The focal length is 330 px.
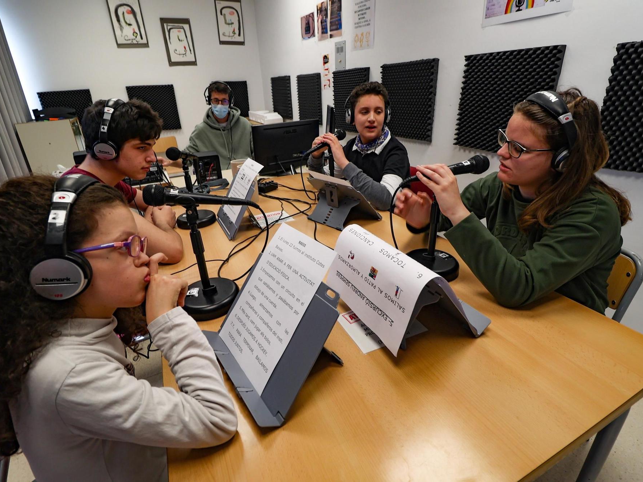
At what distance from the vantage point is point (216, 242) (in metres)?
1.40

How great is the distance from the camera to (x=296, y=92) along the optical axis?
4012 millimetres

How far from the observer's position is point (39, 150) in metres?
2.98

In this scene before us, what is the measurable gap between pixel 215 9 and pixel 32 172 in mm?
4438

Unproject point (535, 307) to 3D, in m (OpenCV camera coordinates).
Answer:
(0.61, 0.19, 0.95)

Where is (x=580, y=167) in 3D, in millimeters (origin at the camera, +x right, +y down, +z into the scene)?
(741, -211, 951)

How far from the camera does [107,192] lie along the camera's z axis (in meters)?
0.67

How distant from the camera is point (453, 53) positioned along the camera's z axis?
2.08 m

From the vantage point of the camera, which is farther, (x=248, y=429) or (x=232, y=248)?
(x=232, y=248)

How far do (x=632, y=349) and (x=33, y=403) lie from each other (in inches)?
48.5

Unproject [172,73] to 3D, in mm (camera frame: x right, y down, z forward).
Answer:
(-1882, -2102, 4100)

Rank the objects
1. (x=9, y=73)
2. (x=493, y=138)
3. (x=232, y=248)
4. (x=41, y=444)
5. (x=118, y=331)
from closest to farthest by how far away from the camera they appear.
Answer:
(x=41, y=444) → (x=118, y=331) → (x=232, y=248) → (x=493, y=138) → (x=9, y=73)

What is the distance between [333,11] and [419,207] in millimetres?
2695

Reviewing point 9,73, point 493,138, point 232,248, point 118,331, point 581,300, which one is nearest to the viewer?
point 118,331

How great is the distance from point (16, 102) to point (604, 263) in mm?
4595

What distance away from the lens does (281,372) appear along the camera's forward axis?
2.16 feet

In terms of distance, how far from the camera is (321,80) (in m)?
3.51

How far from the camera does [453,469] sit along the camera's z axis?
55 centimetres

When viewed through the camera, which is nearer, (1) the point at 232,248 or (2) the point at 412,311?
(2) the point at 412,311

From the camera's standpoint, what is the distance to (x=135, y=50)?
385 cm

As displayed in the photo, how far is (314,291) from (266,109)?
4.79m

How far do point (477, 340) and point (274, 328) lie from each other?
51cm

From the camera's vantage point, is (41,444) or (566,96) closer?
(41,444)
